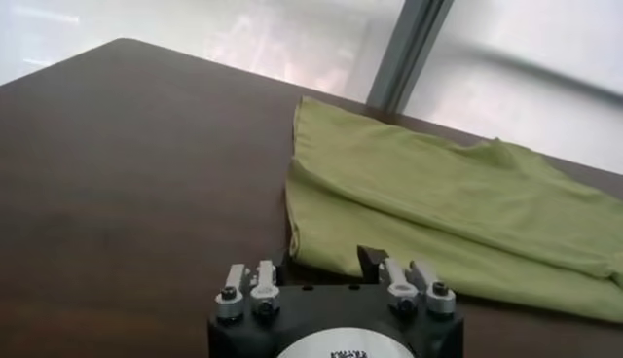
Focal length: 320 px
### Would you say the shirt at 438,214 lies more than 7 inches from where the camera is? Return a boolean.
True

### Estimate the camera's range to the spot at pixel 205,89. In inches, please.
About 17.4 inches.

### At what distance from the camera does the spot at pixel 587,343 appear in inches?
10.4 inches from the camera.

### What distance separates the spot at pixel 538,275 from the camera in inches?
12.4 inches from the camera.

